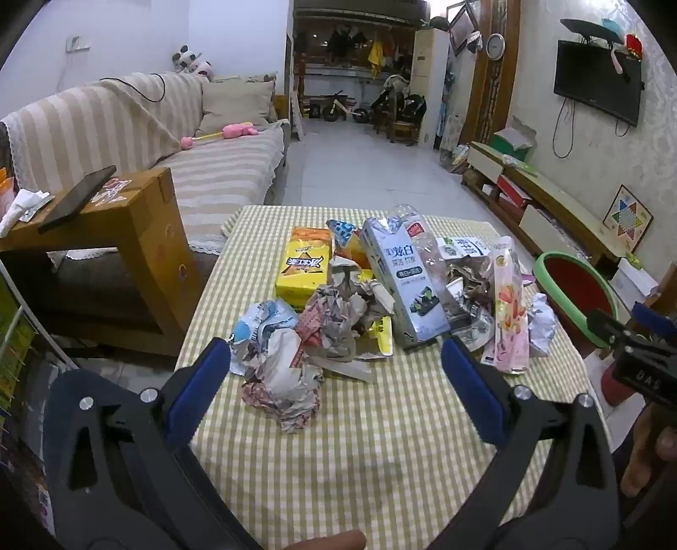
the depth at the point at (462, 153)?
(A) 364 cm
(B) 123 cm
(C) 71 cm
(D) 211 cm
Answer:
D
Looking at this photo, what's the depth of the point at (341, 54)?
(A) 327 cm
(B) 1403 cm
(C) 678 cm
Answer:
A
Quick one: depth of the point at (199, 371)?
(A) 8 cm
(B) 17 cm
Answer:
A
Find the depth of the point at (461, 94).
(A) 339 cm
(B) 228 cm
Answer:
B
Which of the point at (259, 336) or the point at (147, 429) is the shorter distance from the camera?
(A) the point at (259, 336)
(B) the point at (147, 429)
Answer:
B
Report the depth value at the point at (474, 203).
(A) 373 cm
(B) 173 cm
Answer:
B
